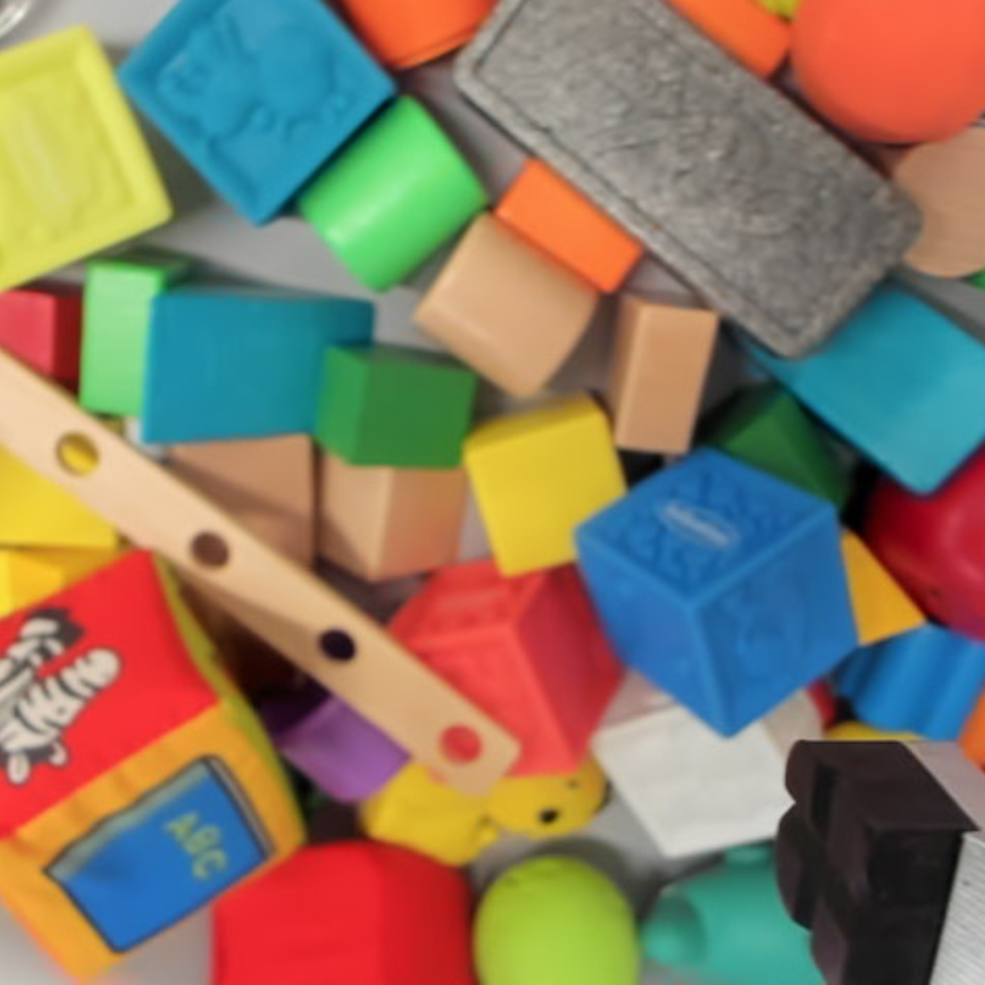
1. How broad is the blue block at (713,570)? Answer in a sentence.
Edge to edge, the blue block at (713,570) spans 0.083 m.
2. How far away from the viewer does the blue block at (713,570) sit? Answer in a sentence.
The depth at the blue block at (713,570) is 0.295 m.
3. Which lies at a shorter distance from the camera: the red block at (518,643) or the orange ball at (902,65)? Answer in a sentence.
Of the red block at (518,643) and the orange ball at (902,65), the shallower in depth is the orange ball.
